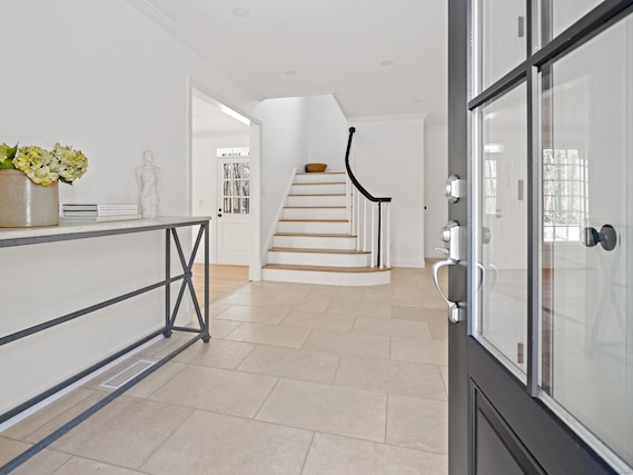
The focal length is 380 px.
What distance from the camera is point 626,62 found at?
44 cm

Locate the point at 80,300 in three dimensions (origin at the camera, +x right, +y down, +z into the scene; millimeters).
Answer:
(-1342, 360, 2113)

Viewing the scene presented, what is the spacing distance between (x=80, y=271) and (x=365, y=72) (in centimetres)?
335

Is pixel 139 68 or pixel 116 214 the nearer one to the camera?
pixel 116 214

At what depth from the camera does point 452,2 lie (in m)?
0.94

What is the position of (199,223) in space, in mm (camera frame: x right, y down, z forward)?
(-841, -104, 2701)

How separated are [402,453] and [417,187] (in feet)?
17.1

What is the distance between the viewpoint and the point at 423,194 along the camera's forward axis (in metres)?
6.37

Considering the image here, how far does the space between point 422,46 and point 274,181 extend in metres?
2.89

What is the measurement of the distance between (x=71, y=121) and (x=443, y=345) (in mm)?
2779

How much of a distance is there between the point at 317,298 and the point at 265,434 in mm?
2498

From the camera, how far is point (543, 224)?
60 centimetres

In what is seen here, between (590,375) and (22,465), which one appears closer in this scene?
(590,375)

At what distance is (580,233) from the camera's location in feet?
1.76

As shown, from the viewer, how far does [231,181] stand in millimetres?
6830

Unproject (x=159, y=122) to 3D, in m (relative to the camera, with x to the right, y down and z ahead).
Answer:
(-1.19, -0.86, 2.83)

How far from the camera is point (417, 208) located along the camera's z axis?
20.7ft

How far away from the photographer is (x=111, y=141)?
235cm

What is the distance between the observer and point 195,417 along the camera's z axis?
1.78 m

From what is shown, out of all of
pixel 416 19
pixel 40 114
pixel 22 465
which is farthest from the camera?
pixel 416 19

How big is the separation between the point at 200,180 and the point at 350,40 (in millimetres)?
4463

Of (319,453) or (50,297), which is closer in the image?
(319,453)

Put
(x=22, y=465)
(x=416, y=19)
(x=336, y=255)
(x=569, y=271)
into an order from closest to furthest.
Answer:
(x=569, y=271)
(x=22, y=465)
(x=416, y=19)
(x=336, y=255)
